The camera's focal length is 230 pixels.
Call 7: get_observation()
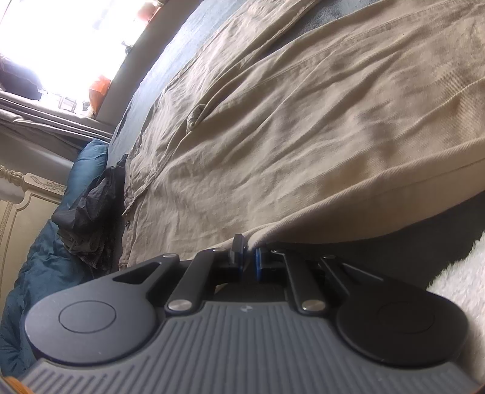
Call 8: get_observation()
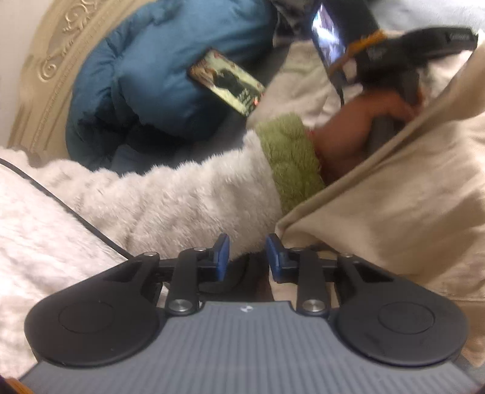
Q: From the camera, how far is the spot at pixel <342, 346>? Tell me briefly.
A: The depth is 45 mm.
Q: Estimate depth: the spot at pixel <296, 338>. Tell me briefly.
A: Its depth is about 49 mm.
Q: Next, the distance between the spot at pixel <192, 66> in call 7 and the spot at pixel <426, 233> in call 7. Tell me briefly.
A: Straight line: 461 mm.
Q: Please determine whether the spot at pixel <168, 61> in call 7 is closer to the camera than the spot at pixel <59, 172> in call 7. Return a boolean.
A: true
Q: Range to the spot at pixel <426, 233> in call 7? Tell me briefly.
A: Around 94 mm.
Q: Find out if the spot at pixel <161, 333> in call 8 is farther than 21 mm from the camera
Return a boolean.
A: true
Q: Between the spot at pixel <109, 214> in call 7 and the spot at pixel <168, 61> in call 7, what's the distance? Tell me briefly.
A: ~502 mm
